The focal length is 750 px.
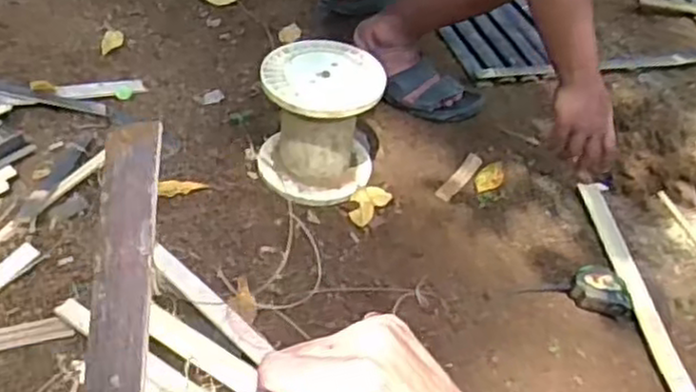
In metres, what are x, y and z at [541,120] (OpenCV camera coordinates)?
(0.387, -0.154, 1.567)

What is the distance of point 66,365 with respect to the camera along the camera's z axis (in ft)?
3.073

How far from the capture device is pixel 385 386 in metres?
0.348

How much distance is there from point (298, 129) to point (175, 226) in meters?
0.256

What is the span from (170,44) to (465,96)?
0.648 metres

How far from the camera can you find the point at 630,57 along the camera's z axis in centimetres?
179.9

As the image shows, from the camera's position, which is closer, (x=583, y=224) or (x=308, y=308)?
(x=308, y=308)

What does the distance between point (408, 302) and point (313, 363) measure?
760 mm

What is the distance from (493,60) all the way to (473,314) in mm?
762

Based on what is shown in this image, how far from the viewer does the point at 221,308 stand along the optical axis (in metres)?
0.981

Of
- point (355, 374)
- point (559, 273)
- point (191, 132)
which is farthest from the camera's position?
point (191, 132)

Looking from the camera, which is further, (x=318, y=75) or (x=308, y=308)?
(x=318, y=75)

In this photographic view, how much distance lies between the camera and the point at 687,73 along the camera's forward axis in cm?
177.0

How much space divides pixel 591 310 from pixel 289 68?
0.596 metres

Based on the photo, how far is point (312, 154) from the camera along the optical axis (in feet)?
4.153

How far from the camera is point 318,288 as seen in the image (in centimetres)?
112.9

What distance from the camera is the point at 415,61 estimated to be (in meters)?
1.465

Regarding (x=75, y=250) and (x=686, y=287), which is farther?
(x=686, y=287)

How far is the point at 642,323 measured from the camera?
114.0cm

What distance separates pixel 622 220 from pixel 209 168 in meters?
0.719

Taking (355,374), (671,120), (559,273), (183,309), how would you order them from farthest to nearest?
(671,120)
(559,273)
(183,309)
(355,374)

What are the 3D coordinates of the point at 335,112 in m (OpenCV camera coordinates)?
(-0.022, -0.129, 1.159)

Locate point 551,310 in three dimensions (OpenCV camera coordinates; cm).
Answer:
(29.6, 16.8, 114.2)
